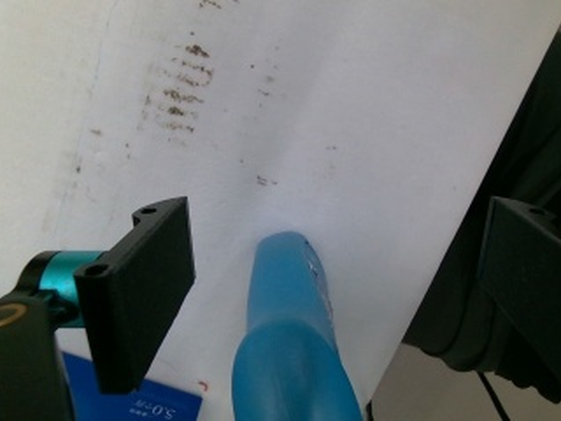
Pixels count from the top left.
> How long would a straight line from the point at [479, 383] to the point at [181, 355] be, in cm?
109.2 centimetres
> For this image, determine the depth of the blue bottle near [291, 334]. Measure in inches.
6.3 inches
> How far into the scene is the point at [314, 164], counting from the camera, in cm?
29.3 centimetres
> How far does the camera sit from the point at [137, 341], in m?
0.077 metres
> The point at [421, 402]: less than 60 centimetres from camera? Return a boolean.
False
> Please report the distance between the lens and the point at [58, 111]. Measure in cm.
28.5 centimetres
